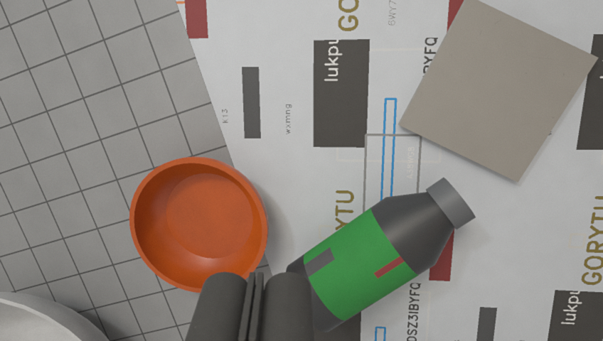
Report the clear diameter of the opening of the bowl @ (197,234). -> 87 millimeters
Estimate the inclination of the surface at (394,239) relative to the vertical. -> 66°
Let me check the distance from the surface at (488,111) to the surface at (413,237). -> 95 millimeters
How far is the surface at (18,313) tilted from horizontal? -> 31°
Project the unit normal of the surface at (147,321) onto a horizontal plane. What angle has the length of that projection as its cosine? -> 90°
